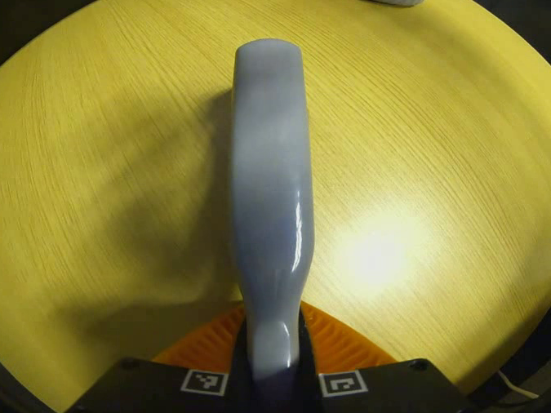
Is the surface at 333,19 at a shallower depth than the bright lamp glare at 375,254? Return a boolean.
False
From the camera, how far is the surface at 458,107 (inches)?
Its depth is about 7in.
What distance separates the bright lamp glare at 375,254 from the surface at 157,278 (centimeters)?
~14cm
